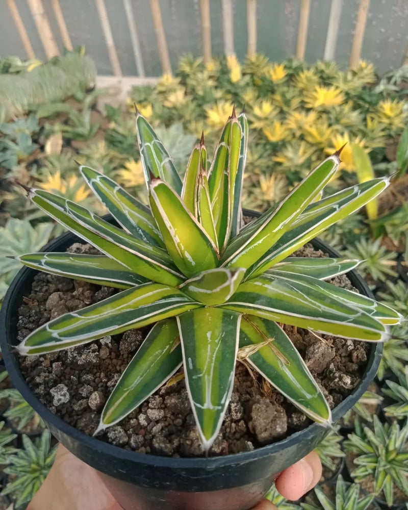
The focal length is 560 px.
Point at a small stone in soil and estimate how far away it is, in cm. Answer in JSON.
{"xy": [267, 420], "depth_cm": 21.7}
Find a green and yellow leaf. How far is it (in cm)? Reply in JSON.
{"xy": [109, 318], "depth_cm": 21.4}
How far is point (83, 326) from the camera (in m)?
0.211
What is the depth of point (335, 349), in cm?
24.9
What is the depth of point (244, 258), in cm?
22.0
